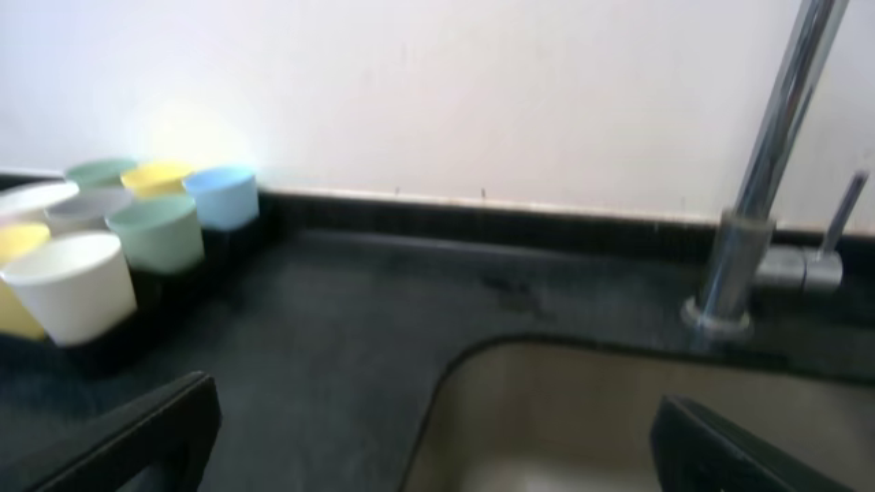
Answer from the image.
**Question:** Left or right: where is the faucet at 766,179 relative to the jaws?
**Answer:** right

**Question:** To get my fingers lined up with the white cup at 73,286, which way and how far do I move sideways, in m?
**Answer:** 0.270 m left

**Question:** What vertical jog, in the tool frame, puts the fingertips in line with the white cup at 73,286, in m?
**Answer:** 0.101 m down

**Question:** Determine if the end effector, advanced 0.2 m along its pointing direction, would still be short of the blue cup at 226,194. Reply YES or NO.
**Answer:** YES

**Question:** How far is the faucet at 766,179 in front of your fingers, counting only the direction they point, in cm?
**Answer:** 24.7 cm

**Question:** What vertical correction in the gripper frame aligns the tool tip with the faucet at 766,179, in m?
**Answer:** 0.033 m down

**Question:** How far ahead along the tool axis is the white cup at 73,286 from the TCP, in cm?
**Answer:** 20.0 cm

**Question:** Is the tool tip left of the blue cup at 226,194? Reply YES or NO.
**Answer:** NO

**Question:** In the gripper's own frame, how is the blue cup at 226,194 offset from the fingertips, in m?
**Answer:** 0.229 m left; 0.096 m down; 0.370 m forward

